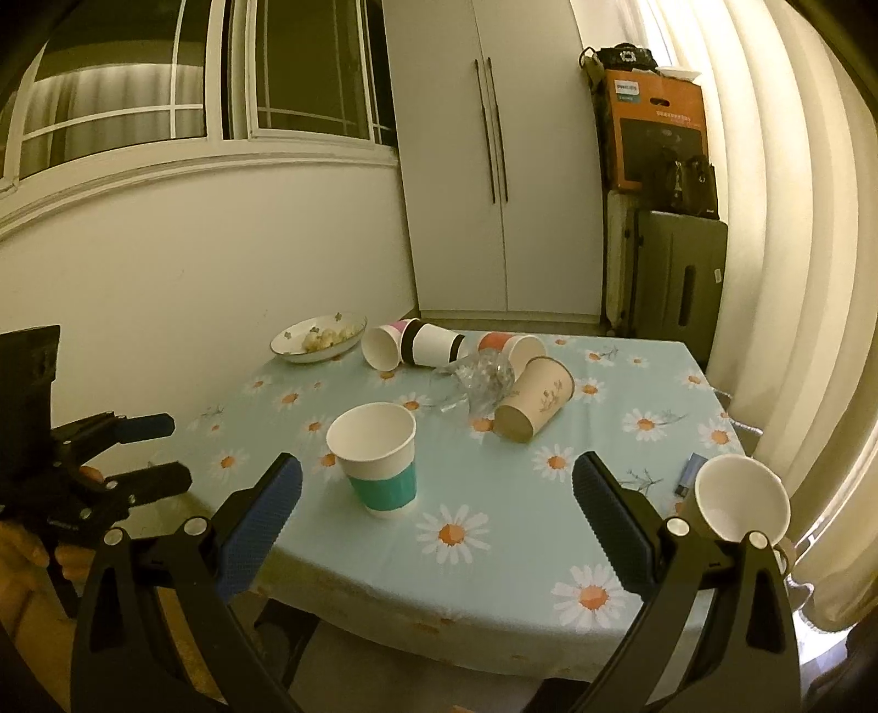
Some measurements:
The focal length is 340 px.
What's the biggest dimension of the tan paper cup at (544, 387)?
Estimated 4.1 inches.

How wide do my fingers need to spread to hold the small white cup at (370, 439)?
Something like 2.3 inches.

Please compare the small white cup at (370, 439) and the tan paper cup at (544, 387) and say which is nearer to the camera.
Looks like the small white cup.

